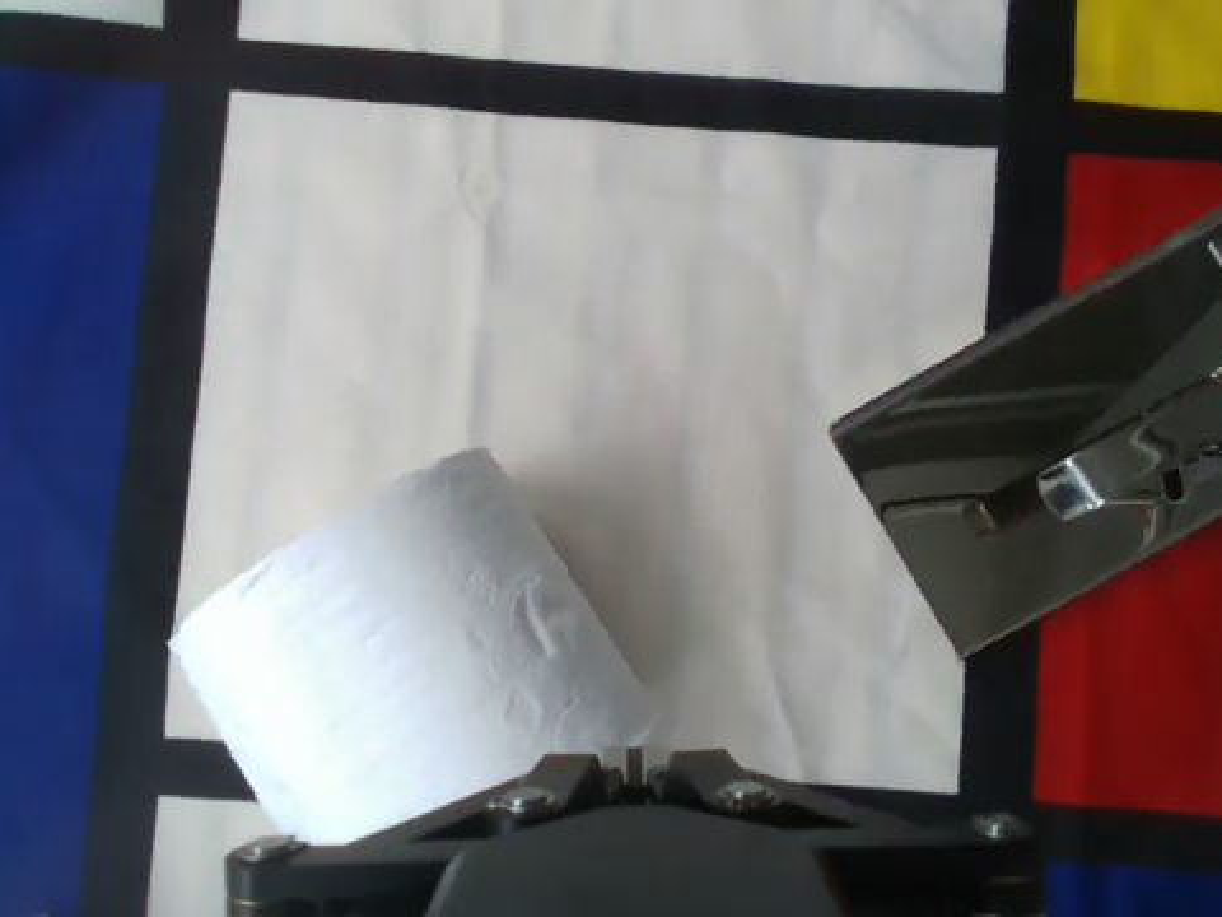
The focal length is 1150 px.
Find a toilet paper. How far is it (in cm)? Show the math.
Pixel: (403, 661)
Edge pixels: (245, 771), (570, 581)
Apparent size = √((570 - 245)² + (771 - 581)²) = 376 px
Real size ≈ 11.1 cm
Depth = focal length × real size / apparent size = 1150 × 11.1 / 376 = 33.9 cm
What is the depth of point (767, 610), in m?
0.43
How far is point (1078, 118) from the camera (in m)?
0.44
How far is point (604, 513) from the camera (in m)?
0.43
